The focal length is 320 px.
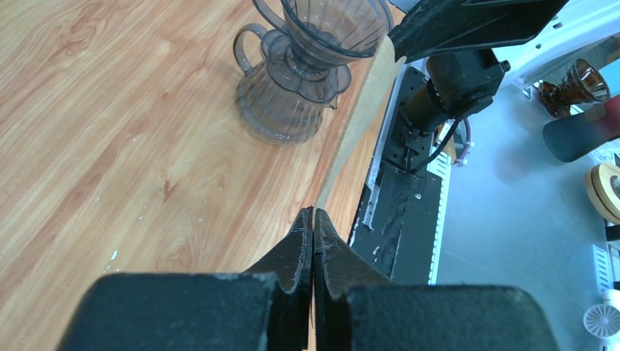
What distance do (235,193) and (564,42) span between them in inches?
15.56

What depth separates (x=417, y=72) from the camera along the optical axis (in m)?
0.538

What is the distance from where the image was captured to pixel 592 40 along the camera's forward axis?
345mm

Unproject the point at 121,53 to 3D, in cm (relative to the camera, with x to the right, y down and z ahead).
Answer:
(-21.6, -13.8, 34.7)

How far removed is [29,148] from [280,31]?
25.0cm

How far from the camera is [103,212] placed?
0.286 meters

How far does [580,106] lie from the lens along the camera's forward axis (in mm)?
666

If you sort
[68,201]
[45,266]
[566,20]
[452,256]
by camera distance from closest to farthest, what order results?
[45,266] → [68,201] → [566,20] → [452,256]

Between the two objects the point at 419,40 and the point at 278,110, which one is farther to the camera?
the point at 278,110

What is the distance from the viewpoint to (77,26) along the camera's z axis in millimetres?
337

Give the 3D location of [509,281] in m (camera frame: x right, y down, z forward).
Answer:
(0.283, 0.150, 0.458)

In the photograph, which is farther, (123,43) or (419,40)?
(123,43)

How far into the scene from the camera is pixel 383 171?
17.23 inches

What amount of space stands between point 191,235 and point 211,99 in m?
0.162

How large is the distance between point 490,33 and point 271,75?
0.665 ft

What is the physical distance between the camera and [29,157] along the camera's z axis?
0.912 ft

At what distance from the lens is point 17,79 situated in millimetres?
296
